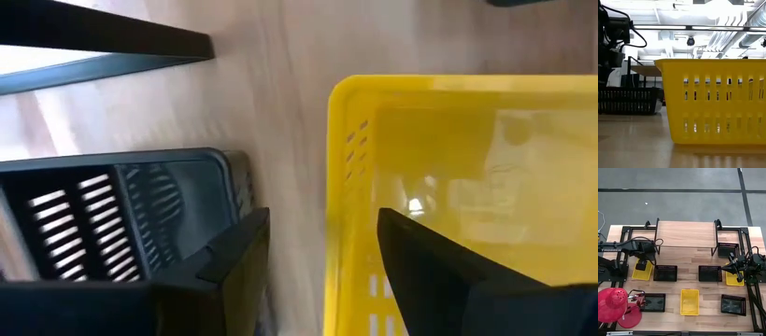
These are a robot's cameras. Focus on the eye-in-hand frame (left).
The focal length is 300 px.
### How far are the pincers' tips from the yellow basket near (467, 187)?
7.5 cm.

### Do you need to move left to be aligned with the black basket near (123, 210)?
Yes.

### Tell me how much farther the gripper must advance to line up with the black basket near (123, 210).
6.6 cm.

